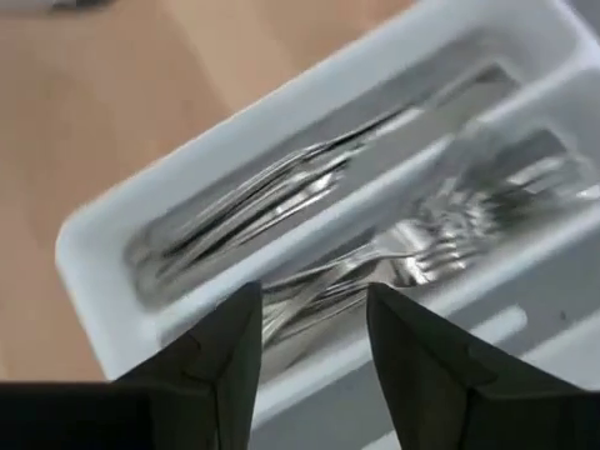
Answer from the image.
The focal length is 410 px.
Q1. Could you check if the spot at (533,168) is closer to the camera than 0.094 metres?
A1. nope

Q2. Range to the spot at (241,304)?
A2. around 8.7 centimetres

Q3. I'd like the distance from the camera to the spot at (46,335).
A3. around 22.4 centimetres

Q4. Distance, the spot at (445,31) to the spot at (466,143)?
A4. around 6.7 centimetres

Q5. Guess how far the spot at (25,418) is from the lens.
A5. around 3.4 centimetres

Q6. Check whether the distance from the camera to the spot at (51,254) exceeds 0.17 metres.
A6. yep

